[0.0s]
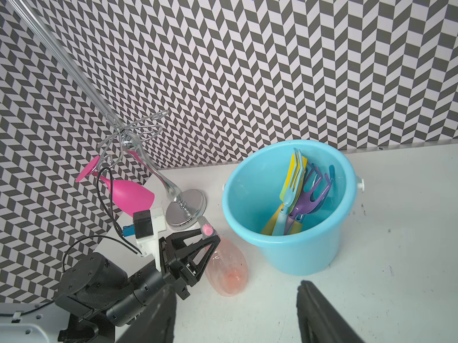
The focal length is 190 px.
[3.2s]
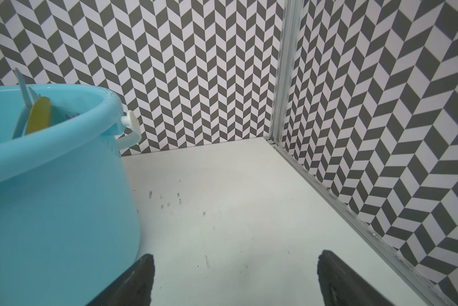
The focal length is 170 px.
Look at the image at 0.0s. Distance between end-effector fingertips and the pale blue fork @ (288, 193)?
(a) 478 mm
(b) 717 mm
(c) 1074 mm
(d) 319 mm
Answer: (d) 319 mm
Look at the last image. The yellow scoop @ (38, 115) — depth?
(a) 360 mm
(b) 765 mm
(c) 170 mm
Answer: (c) 170 mm
